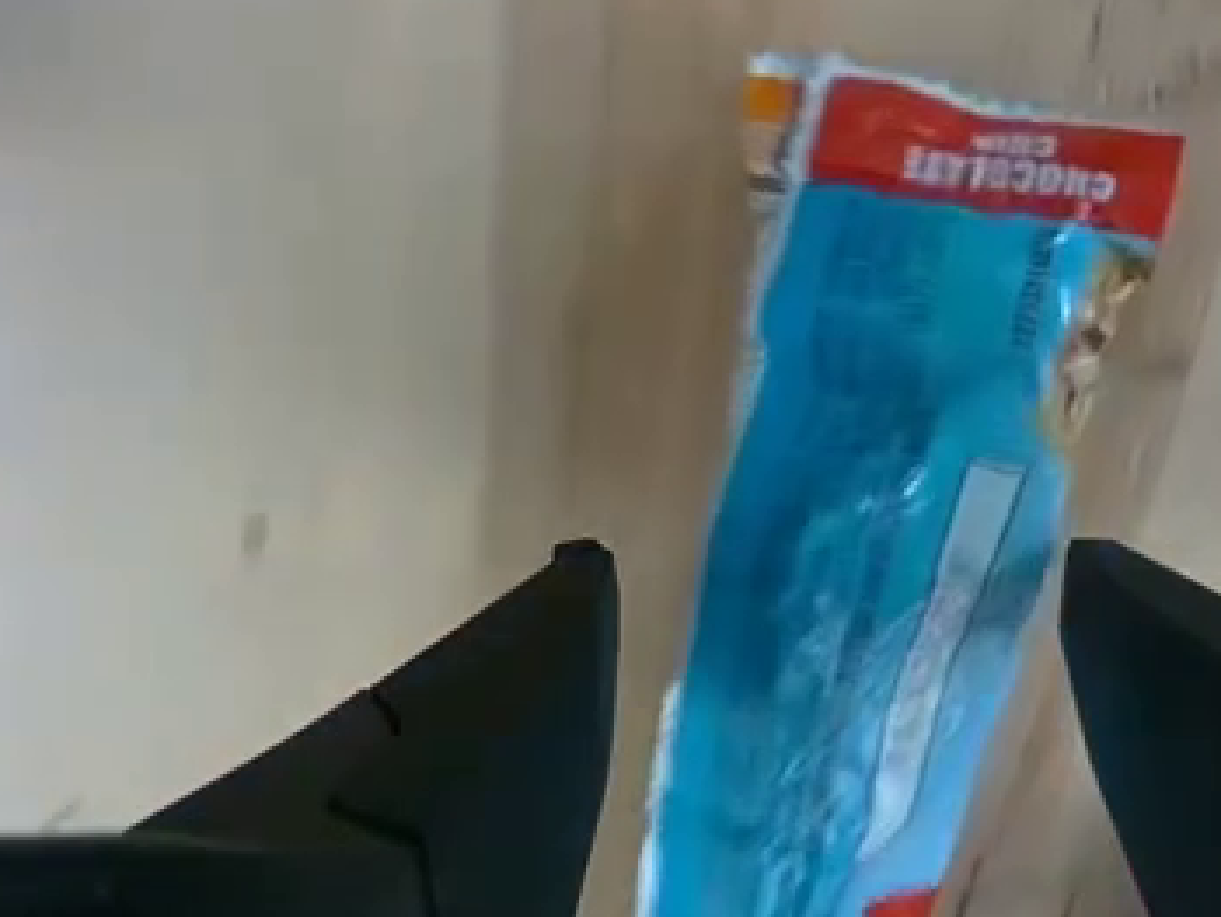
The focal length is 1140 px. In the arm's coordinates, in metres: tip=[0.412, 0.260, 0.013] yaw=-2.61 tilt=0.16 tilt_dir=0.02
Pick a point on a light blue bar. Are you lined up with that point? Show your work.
Light blue bar: pixel (877, 573)
Spot straight below the gripper: (868, 601)
Offset right in the picture ≈ 0.001 m
Offset up in the picture ≈ 0.006 m
Picture right, in the arm's axes = (cos(yaw), sin(yaw)) = (cos(-2.61), sin(-2.61)) = (-0.862, -0.507)
Picture up, in the arm's axes = (-sin(yaw), cos(yaw)) = (0.507, -0.862)
Move = offset right * picture right + offset up * picture up = 0.001 * (-0.862, -0.507) + 0.006 * (0.507, -0.862) = (0.002, -0.006) m
Goal = tip + move = (0.412, 0.260) + (0.002, -0.006) = (0.414, 0.254) m
Length of the move = sqrt(0.002^2 + (-0.006)^2) = 0.006 m
Lined up (within 0.02 m)? 0.006 < 0.02, so yes
